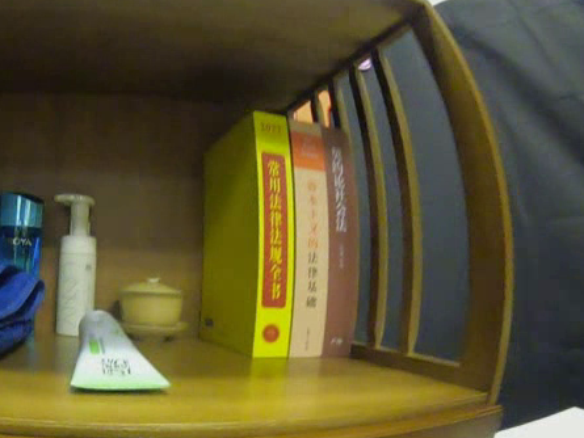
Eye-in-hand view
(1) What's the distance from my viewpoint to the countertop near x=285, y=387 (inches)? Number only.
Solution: 10.6
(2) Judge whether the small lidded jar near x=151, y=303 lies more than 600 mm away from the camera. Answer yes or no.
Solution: no
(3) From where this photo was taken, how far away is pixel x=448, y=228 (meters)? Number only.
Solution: 0.950
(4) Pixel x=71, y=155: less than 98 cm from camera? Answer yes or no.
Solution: yes
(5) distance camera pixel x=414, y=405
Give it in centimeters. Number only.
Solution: 24.0
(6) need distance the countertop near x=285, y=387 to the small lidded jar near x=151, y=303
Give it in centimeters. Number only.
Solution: 22.5
